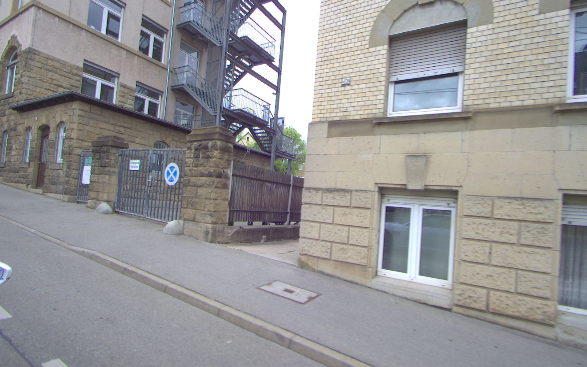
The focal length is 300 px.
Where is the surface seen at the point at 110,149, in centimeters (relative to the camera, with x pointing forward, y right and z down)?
(940, -573, -127)

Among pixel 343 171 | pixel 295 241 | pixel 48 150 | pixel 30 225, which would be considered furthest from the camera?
pixel 48 150

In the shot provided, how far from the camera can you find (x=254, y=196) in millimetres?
8472

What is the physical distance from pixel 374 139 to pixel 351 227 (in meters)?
1.50

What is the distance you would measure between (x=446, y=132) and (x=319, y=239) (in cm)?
268

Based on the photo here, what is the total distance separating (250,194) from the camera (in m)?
8.36

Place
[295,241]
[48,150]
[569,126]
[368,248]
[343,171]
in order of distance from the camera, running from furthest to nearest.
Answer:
[48,150]
[295,241]
[343,171]
[368,248]
[569,126]

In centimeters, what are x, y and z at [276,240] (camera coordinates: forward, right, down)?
(929, -55, 145)

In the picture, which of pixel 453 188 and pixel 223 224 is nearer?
pixel 453 188

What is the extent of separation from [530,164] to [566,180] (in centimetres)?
42

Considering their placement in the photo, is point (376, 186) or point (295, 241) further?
point (295, 241)

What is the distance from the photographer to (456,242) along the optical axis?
4.67 metres

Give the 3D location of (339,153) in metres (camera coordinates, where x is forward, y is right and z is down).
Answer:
(5.47, 0.81, -0.66)

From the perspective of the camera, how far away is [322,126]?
222 inches

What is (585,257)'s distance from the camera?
13.8 feet

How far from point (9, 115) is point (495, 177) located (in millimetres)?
19264

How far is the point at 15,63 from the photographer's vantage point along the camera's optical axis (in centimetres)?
1455

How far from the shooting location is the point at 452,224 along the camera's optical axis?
4785mm

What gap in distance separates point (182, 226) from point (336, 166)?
13.9ft

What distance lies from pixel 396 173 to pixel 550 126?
6.64 feet

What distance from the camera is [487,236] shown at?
4196mm

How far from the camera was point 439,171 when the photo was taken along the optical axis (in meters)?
4.63

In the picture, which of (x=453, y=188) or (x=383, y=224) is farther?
(x=383, y=224)
